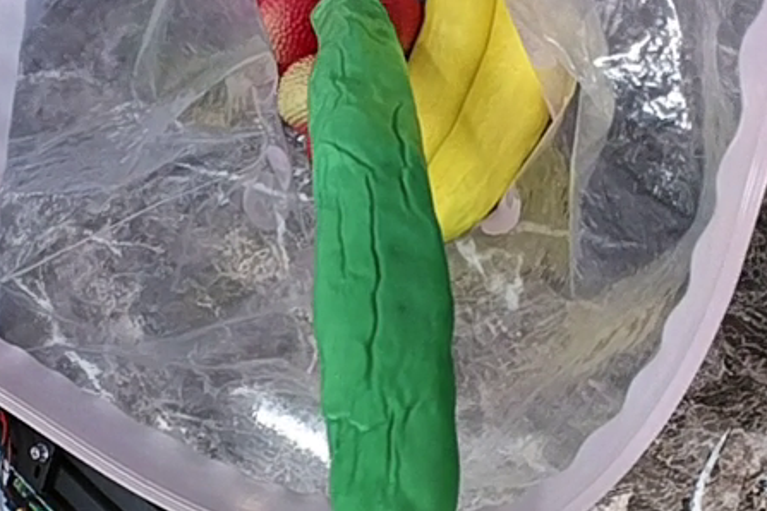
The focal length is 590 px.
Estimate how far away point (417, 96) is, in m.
0.248
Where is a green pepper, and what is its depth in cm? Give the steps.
Position in the image: (381, 311)
Edge pixels: (318, 340), (452, 334)
Size in the image = sqrt((452 - 318)^2 + (340 - 334)^2) = 134 px
Physical size: about 1.9 cm
Distance from the camera = focal length * physical size / size in the image = 590 * 1.9 / 134 = 8.4 cm
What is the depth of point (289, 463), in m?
0.304
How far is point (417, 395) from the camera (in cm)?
8.0
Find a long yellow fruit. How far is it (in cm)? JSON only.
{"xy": [455, 36], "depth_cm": 24.3}
